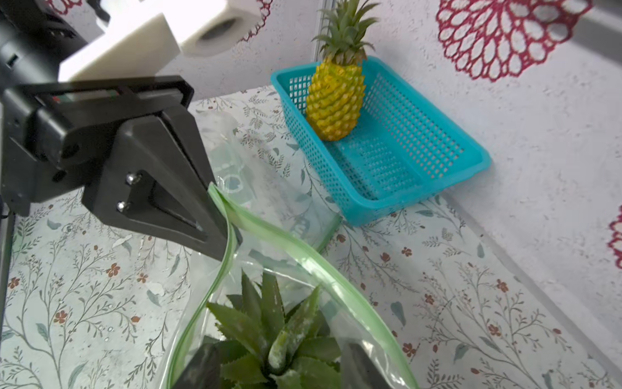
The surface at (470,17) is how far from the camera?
19.4 in

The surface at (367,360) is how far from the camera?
3.3 in

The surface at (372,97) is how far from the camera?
26.5 in

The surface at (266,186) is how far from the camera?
20.8 in

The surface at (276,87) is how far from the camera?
21.6 in

